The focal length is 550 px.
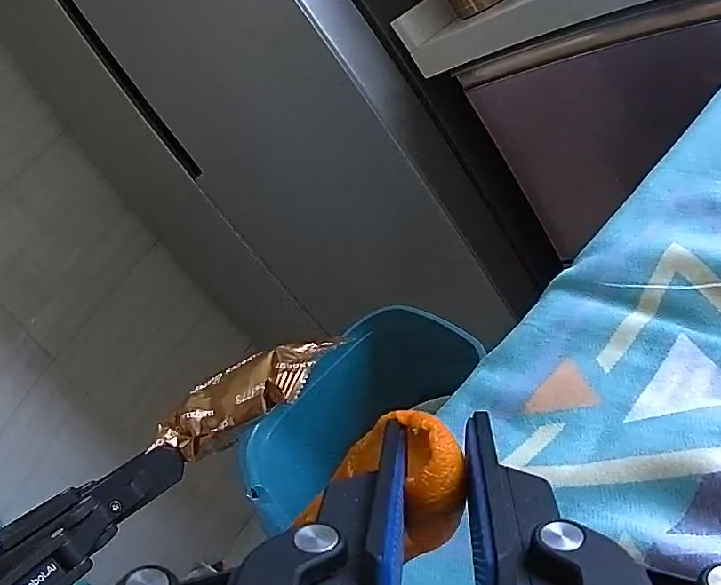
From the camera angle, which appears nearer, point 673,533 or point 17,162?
point 673,533

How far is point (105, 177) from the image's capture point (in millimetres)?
1290

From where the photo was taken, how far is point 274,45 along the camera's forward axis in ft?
2.03

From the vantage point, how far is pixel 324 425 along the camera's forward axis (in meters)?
0.49

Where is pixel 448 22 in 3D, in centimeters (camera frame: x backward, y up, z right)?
(-64.1, 35.2, 10.5)

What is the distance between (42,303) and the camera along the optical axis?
1.19 metres

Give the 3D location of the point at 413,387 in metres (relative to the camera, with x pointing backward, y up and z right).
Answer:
(-0.502, -0.089, 0.049)

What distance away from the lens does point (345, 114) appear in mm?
640

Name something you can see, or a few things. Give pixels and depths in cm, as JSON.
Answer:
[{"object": "wrapper", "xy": [242, 398], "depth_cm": 23.5}, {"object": "bin", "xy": [331, 415], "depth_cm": 49.0}]

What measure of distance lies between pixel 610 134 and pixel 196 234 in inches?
35.90

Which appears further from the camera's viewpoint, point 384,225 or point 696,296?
point 384,225

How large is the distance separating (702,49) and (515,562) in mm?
524

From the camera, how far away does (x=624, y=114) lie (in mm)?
516

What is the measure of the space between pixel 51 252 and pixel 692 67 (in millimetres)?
1351

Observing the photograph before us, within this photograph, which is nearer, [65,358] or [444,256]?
[444,256]

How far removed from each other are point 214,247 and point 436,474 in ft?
3.75

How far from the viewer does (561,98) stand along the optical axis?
551mm

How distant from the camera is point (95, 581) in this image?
1.19 m
